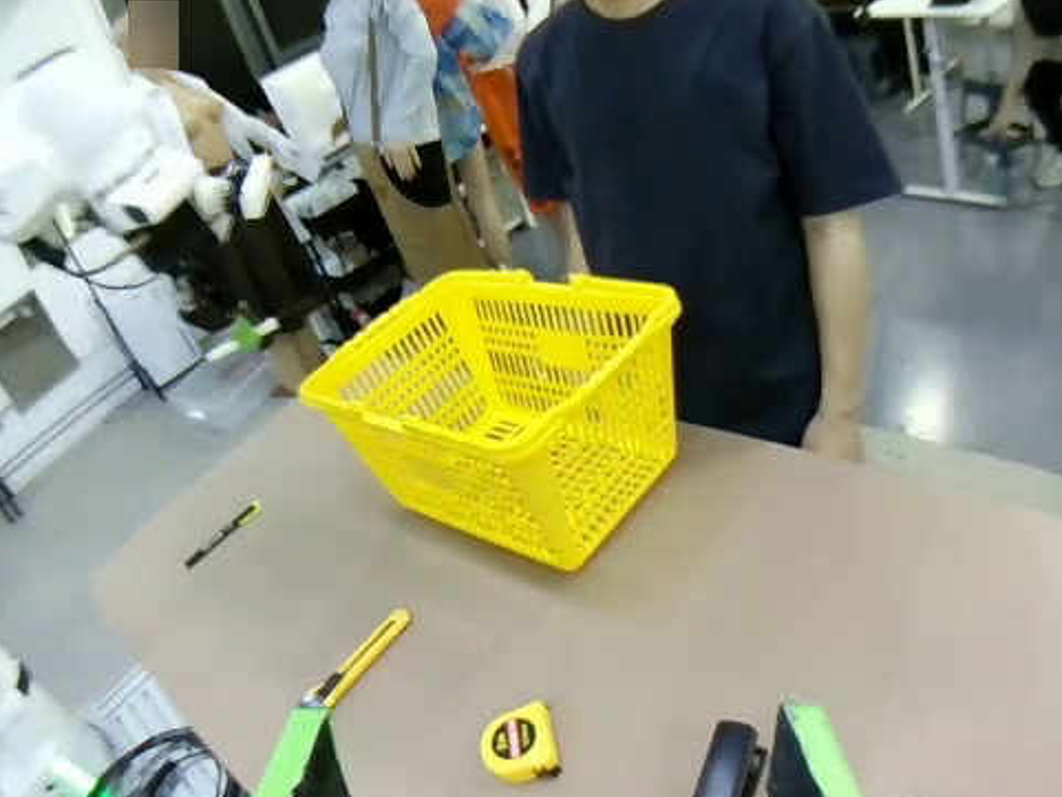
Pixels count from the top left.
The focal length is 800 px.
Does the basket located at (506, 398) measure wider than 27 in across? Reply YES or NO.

NO.

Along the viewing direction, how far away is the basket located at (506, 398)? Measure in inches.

In this image, the depth of the basket located at (506, 398) is roughly 39.2 in.

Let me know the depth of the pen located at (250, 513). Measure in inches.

The photo places the pen located at (250, 513) at a depth of 41.0 in.

